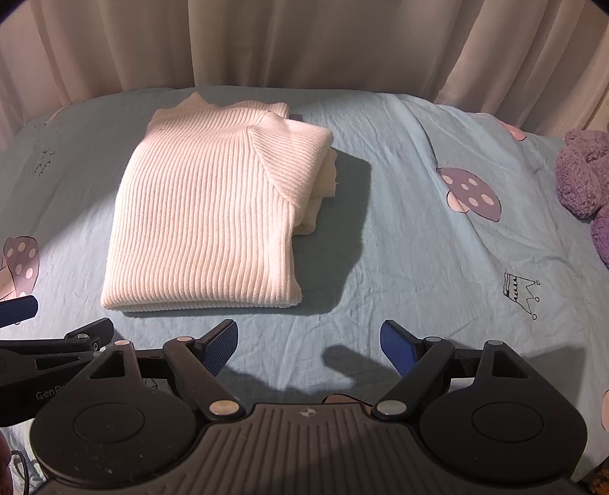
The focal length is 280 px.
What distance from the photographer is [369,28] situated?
36.8 centimetres

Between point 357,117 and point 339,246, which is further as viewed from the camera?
point 357,117

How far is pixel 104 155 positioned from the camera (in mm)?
338

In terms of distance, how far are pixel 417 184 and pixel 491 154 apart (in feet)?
0.523

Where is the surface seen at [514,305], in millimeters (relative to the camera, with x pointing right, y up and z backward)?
(212, -47, -234)

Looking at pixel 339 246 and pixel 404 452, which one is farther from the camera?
pixel 339 246

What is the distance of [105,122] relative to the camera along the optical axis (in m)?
0.383

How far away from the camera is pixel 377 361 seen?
0.224 metres

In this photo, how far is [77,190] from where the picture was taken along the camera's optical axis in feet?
0.990

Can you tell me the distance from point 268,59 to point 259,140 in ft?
0.990

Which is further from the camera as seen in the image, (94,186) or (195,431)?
(94,186)

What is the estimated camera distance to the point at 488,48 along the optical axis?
1.123ft

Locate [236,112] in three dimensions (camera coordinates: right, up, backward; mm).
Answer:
(-95, 192, -324)

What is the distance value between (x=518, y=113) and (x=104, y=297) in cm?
81.5

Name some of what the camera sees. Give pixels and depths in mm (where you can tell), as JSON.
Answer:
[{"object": "bedsheet", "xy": [419, 248], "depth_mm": 272}, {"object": "purple plush toy", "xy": [586, 179]}]

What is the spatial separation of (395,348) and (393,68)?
1.769 ft

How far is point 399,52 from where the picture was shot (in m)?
0.406

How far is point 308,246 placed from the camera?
0.897 feet
